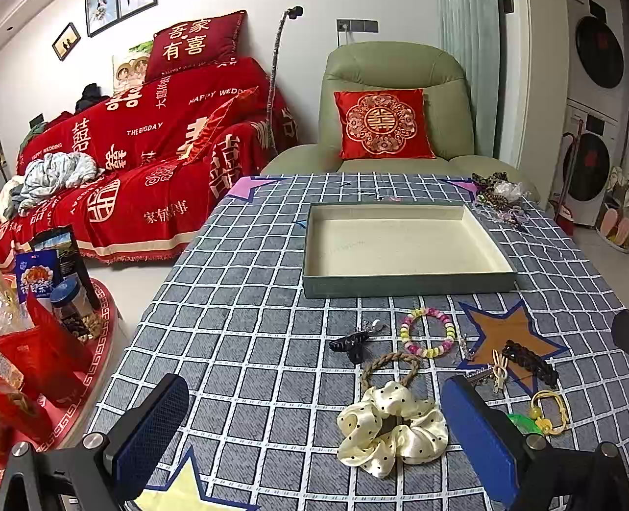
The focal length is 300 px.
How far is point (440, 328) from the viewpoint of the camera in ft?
1.06

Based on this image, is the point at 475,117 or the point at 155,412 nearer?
the point at 155,412

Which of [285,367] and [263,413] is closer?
[263,413]

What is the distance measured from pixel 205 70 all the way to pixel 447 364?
1.92 meters

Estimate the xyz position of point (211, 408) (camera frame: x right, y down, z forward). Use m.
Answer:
(-0.101, 0.147, 0.255)

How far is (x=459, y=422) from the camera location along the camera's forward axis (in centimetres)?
8.4

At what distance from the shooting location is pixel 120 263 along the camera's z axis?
1526 mm

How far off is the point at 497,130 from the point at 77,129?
2743 millimetres

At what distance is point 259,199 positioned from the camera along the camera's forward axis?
0.66 m

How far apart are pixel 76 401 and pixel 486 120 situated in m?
1.92

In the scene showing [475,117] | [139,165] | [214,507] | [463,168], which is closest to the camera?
[214,507]

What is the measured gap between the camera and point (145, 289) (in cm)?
131.5

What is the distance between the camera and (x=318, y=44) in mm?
1594

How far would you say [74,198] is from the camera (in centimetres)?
130.6

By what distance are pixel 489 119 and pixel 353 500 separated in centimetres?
166.9

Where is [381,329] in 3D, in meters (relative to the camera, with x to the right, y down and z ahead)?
(0.076, 0.083, 0.329)

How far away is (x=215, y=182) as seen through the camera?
46.01 inches

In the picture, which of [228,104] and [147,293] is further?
[147,293]

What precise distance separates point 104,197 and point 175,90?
0.80 metres

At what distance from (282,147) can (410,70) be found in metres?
0.84

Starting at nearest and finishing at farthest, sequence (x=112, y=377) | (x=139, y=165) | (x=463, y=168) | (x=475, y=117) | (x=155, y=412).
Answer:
(x=155, y=412) < (x=112, y=377) < (x=463, y=168) < (x=475, y=117) < (x=139, y=165)

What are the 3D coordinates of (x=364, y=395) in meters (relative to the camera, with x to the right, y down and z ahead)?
(0.044, 0.121, 0.241)

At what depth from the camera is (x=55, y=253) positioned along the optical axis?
577 millimetres
